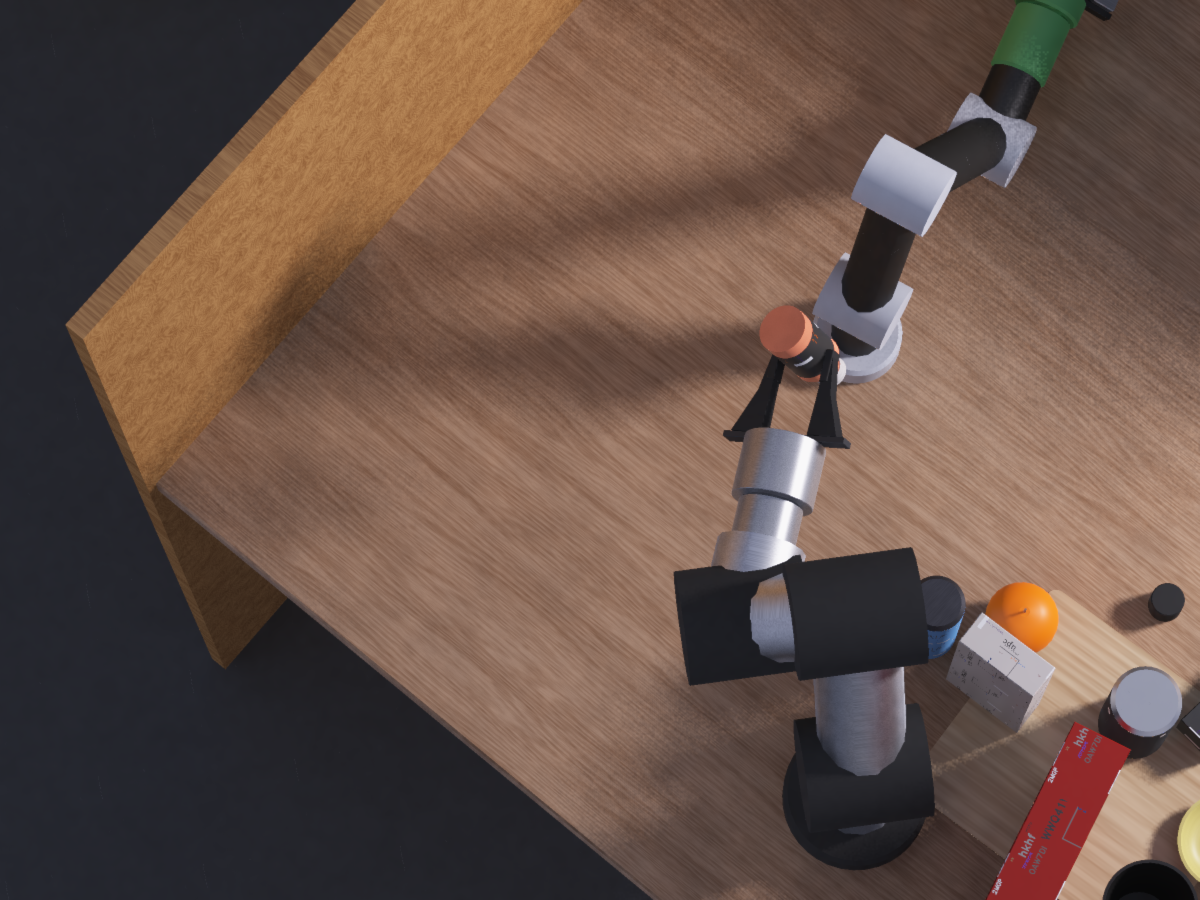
depth reading for the bottle at <798, 343> ... 4.0 meters
the can at <1141, 710> z-depth ... 4.1 meters
camera-to-cylinder at <1166, 602> distance ... 4.3 meters
the box at <999, 672> depth from viewpoint ... 4.1 meters
